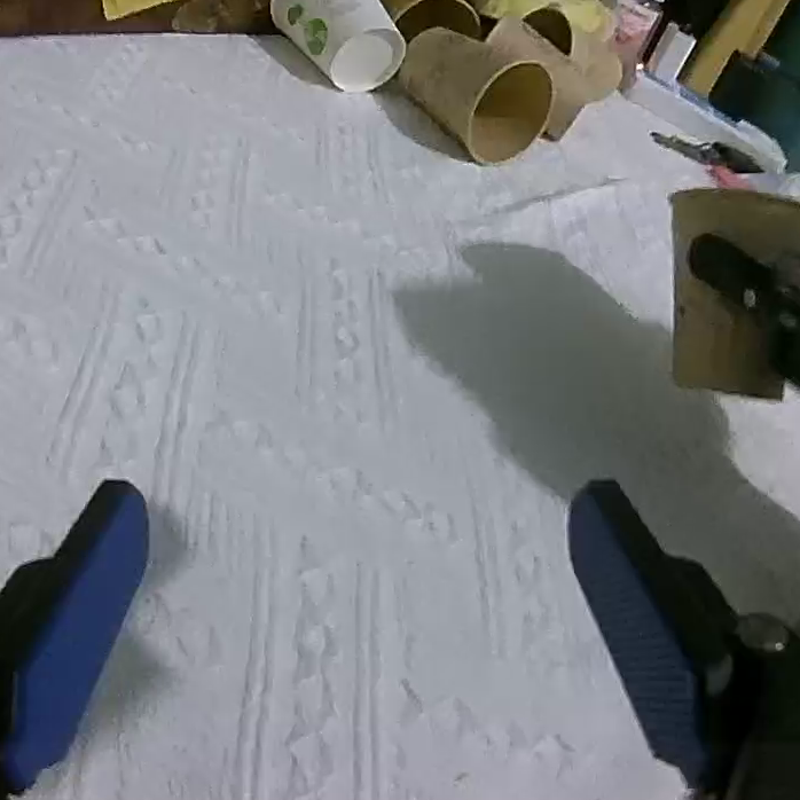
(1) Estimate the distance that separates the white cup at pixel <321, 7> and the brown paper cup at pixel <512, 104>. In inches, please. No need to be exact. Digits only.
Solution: 6
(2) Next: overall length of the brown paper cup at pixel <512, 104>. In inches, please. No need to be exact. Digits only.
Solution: 4
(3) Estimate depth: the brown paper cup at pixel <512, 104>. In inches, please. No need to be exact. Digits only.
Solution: 18
